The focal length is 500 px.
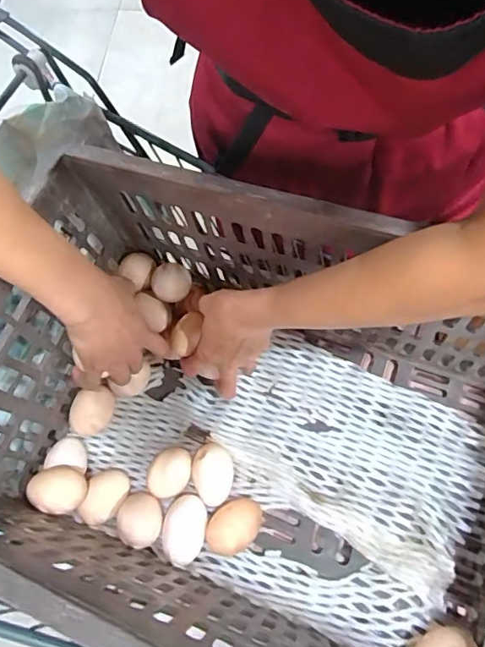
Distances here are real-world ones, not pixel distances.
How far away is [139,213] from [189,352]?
0.149 meters

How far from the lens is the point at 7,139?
0.445 meters

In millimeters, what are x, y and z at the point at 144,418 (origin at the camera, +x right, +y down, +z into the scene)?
(-109, 102, 566)

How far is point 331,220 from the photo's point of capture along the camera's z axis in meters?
0.353

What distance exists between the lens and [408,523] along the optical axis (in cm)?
49.2

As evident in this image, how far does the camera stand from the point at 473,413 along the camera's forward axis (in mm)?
527

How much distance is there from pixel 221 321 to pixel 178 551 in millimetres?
215

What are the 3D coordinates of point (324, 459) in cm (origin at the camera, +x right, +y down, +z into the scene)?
(8.2, 13.4, 52.3)

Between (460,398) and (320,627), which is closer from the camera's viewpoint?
(320,627)

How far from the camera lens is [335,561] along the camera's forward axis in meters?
0.496

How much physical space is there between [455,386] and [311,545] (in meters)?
0.216

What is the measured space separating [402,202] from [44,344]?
366mm

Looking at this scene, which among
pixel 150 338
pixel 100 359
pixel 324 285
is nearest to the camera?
pixel 324 285

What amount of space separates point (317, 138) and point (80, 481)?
385 mm

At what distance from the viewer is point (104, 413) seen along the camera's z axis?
0.546 meters

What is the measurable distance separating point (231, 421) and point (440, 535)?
0.722 ft

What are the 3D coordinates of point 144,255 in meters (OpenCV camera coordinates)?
(-0.107, -0.074, 0.533)

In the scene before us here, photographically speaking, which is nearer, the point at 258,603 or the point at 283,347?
the point at 258,603

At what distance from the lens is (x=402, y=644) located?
0.462 m

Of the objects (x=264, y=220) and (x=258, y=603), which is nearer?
(x=264, y=220)

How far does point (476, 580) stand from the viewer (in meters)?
0.473

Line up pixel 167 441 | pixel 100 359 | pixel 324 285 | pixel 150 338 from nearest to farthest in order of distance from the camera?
pixel 324 285
pixel 100 359
pixel 150 338
pixel 167 441

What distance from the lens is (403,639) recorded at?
0.464 meters
